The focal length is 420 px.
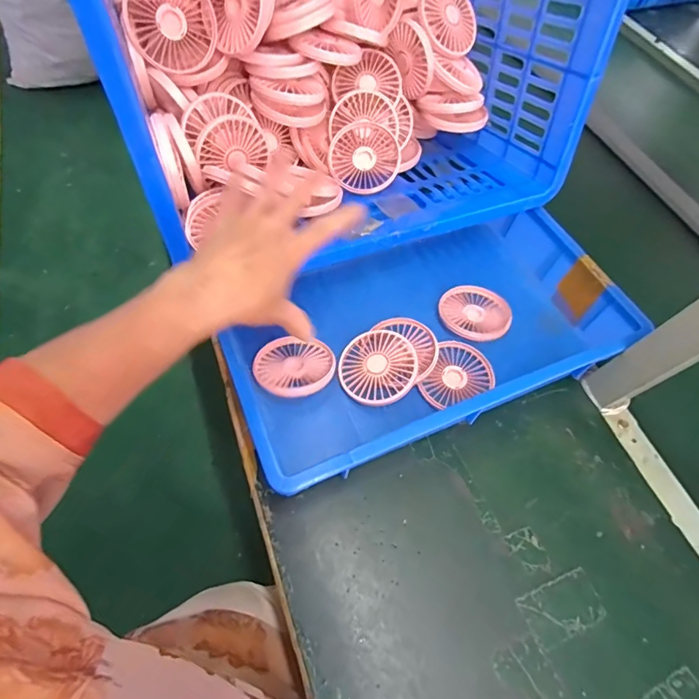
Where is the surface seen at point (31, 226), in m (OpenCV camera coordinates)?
(-1.014, -0.393, 1.337)

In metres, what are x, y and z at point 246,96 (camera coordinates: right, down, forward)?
(-0.123, -0.303, 0.501)

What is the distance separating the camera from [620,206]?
2.582 feet

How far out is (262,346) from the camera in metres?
0.47

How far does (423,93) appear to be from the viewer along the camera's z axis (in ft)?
1.78

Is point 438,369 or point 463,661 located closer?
point 463,661

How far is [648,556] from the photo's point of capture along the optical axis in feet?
1.37

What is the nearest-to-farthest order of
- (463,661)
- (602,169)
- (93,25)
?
1. (93,25)
2. (463,661)
3. (602,169)

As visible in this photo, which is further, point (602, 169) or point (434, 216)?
point (602, 169)

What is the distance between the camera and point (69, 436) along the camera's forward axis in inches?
10.41

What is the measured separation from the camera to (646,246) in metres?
0.74

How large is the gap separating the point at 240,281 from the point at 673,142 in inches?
48.44

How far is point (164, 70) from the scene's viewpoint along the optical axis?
437mm

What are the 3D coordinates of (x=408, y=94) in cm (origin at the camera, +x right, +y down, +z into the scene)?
(7.8, -33.7, 55.5)

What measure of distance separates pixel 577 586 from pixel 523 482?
0.10 m

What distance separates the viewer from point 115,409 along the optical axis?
0.957ft

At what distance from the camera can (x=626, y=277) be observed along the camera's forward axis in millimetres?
771

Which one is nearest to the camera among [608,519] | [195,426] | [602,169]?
[608,519]

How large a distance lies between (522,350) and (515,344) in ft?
0.04

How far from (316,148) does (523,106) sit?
0.26m

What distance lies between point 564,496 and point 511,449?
0.07 meters

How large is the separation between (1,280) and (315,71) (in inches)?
48.71

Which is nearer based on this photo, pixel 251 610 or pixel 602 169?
pixel 251 610
